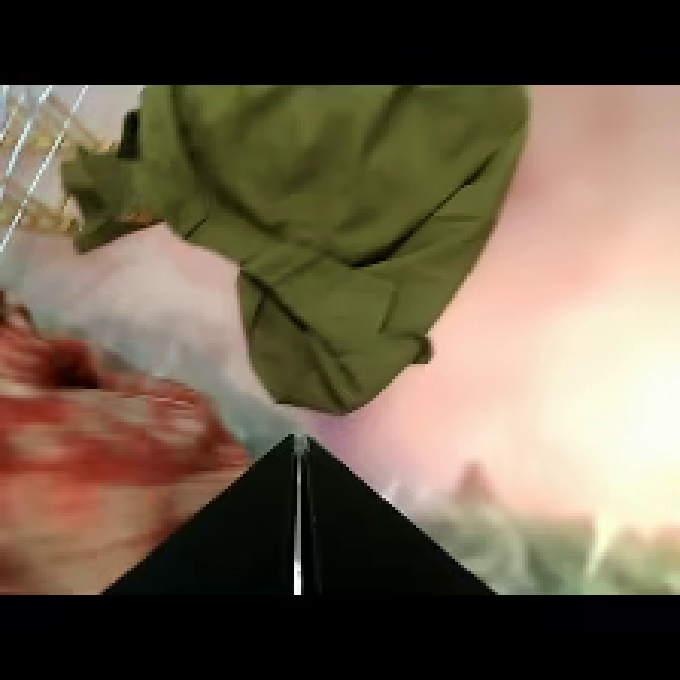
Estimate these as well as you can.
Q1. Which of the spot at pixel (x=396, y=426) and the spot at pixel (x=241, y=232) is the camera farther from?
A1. The spot at pixel (x=241, y=232)

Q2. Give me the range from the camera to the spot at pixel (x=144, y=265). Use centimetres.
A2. Around 75.0 centimetres

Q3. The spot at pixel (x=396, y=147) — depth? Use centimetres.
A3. Around 59.2 centimetres

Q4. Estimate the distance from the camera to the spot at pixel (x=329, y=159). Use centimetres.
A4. Around 62.2 centimetres

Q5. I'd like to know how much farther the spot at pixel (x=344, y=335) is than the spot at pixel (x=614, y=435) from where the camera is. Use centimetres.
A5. Around 10.4 centimetres

